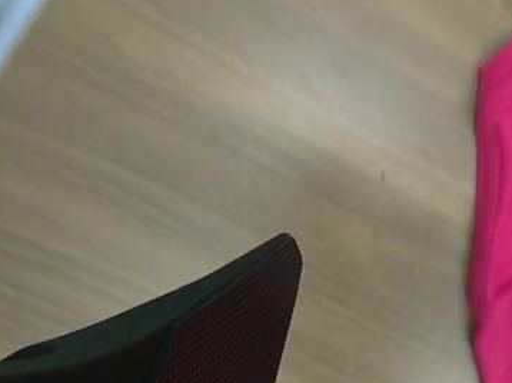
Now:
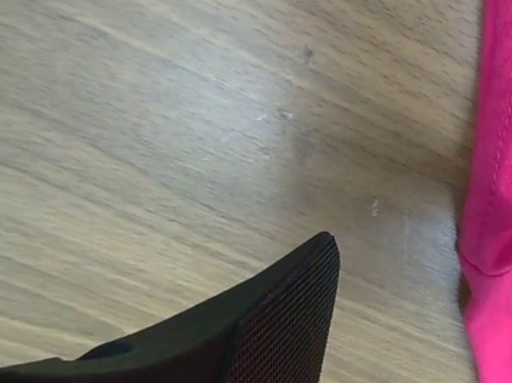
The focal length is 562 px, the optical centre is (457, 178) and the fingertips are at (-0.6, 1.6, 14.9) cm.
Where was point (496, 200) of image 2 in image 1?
[491, 259]
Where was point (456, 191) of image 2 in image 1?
[467, 255]
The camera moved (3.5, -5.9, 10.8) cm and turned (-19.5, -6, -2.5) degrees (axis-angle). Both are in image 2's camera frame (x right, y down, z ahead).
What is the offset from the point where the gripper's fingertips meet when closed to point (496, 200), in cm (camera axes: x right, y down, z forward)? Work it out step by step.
Match in image 1: (491, 259)
Lens distortion: small
With the camera's turn undone = (491, 259) rotated by (19.5, 6, 2.5) degrees = (552, 68)
Parallax in y = 68 − 200 = -132 px
Pixels from centre = 68 − 178 = -110 px
Depth = (focal length × move down − pixels from centre × move ahead) / parallax = (562 × (-5.9) − (-110) × 10.8) / (-132) = (-3315.8 − (-1188)) / (-132) = -2127.8 / (-132) = 16.1 cm
Right of the camera = (x − centre x) × depth / focal length = (496 − 457) × 16.1 / 562 = 1.1 cm
Down from the camera = (y − centre y) × depth / focal length = (200 − 178) × 16.1 / 562 = 0.6 cm
Offset = (right, down, depth) − fingertips = (1.1, 0.6, 16.1) − (-0.6, 1.6, 14.9) = (1.7, -1.0, 1.2) cm
Between the fingers? maybe
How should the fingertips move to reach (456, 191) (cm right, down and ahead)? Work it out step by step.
Match in image 1: (467, 255)
Lens distortion: small
With the camera's turn undone = (467, 255) rotated by (19.5, 6, 2.5) degrees = (528, 63)
Parallax in y = 63 − 191 = -128 px
Pixels from centre = 63 − 178 = -115 px
Depth = (focal length × move down − pixels from centre × move ahead) / parallax = (562 × (-5.9) − (-115) × 10.8) / (-128) = (-3315.8 − (-1242)) / (-128) = -2073.8 / (-128) = 16.2 cm
Right of the camera = (x − centre x) × depth / focal length = (456 − 457) × 16.2 / 562 = 0.0 cm
Down from the camera = (y − centre y) × depth / focal length = (191 − 178) × 16.2 / 562 = 0.4 cm
Offset = (right, down, depth) − fingertips = (0.0, 0.4, 16.2) − (-0.6, 1.6, 14.9) = (0.6, -1.2, 1.3) cm
Between the fingers? no
